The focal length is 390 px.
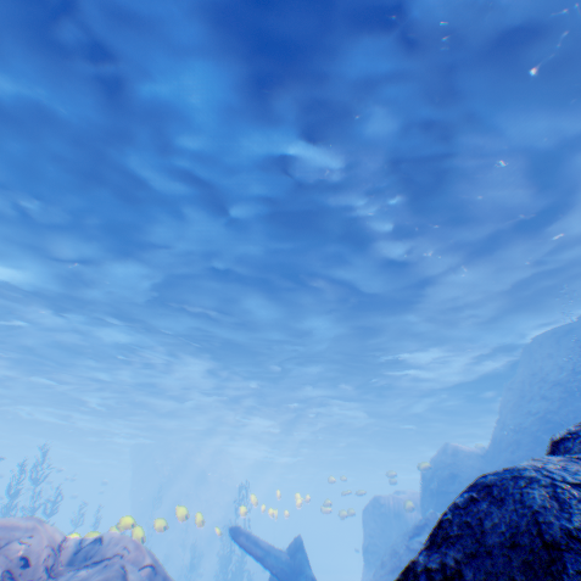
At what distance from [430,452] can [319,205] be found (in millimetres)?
38353

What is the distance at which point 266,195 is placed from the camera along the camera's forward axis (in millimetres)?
11468

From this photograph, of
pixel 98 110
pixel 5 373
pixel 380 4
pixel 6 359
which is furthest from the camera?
pixel 5 373

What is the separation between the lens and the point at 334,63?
8.39 m

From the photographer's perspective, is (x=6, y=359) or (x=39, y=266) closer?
(x=39, y=266)

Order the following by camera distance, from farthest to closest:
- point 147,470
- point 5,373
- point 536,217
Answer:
point 147,470, point 5,373, point 536,217

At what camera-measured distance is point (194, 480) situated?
129ft

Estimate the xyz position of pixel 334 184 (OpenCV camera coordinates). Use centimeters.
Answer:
(124, -284, 1093)

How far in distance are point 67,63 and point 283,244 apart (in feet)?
22.6

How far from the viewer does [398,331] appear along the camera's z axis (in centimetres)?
1776

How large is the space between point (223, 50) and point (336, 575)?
53479mm

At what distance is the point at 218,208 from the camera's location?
12052 mm

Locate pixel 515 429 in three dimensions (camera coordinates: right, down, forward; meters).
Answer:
(9.59, 5.91, 15.48)

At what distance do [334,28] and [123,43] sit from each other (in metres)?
4.17

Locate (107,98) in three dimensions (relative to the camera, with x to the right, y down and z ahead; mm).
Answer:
(-4039, -4233, 9460)

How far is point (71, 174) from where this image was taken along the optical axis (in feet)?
37.4

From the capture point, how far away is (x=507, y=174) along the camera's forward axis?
402 inches

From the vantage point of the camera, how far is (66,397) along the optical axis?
1165 inches

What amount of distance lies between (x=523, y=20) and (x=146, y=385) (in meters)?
26.0

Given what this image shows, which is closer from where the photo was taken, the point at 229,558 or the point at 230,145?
the point at 230,145

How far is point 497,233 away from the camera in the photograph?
39.3 feet

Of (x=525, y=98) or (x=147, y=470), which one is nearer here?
(x=525, y=98)

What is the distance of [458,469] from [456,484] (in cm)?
65
